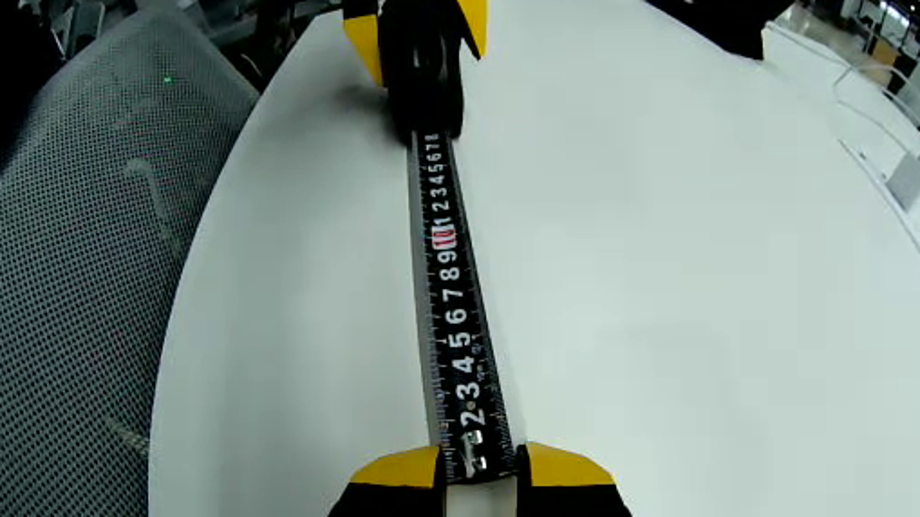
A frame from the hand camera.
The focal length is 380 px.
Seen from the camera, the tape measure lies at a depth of 14 cm.
